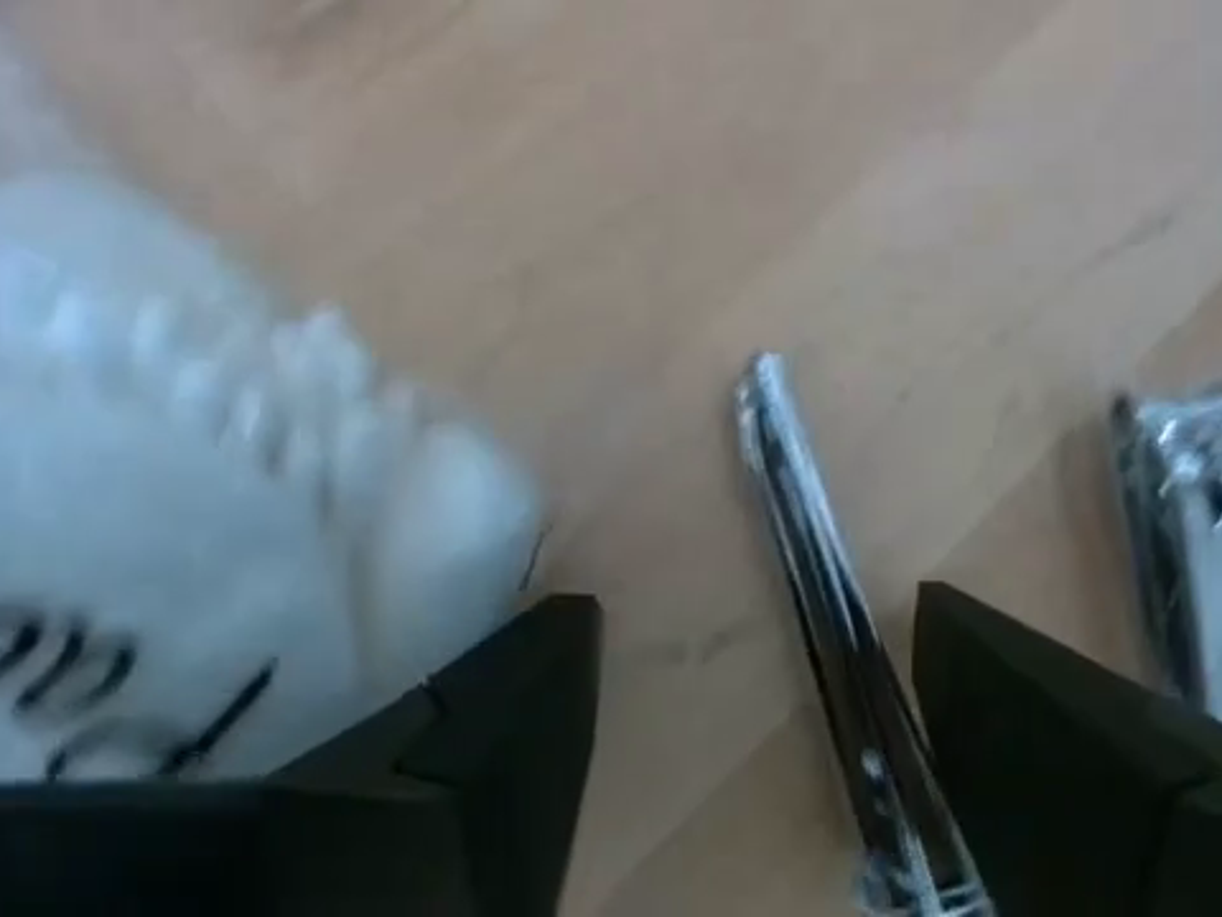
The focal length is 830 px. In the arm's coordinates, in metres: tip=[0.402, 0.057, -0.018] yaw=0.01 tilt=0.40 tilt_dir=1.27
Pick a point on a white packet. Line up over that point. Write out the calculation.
White packet: pixel (82, 587)
Where the gripper would land: (750, 610)
Error right in the image ≈ -0.079 m
Error up in the image ≈ 0.006 m
Image right, in the arm's axes = (cos(yaw), sin(yaw)) = (cos(0.01), sin(0.01)) = (1.000, 0.010)
Image up, in the arm's axes = (-sin(yaw), cos(yaw)) = (-0.010, 1.000)
Move = error right × image right + error up × image up = -0.079 × (1.000, 0.010) + 0.006 × (-0.010, 1.000) = (-0.079, 0.005) m
Target = tip + move = (0.402, 0.057) + (-0.079, 0.005) = (0.323, 0.062) m
Length of the move = √((-0.079)² + 0.005²) = 0.079 m
Lined up already (within 0.02 m)? 0.079 ≥ 0.02, so no
